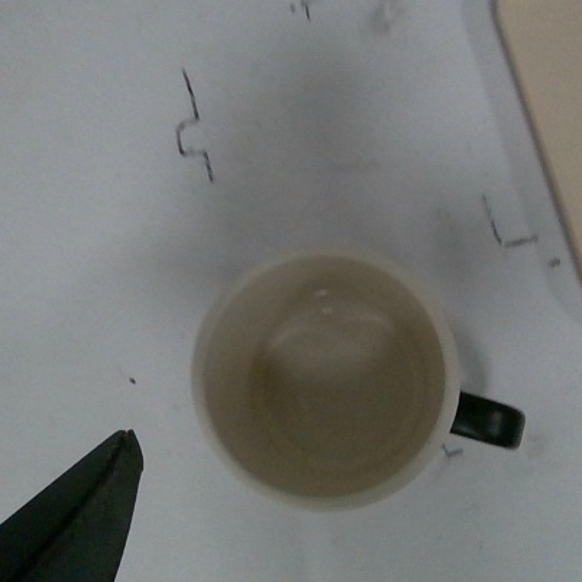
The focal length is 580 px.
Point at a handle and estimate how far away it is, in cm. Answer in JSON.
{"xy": [482, 420], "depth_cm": 21.0}
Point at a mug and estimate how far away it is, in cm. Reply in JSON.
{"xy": [329, 395], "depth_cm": 28.3}
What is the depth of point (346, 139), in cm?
31.1
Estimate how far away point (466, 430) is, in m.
0.211
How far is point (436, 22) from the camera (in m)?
0.320
